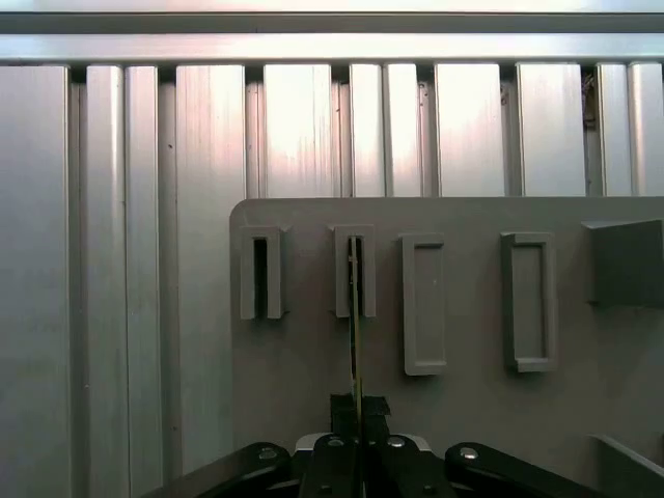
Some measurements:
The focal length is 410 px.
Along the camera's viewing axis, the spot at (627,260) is 16.4 cm out.
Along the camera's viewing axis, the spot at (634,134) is 19.5 cm out.
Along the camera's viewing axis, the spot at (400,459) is 10.4 cm out.
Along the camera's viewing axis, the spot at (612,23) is 19.7 cm out.
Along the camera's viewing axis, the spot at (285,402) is 17.9 cm out.
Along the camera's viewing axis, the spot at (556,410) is 18.2 cm out.
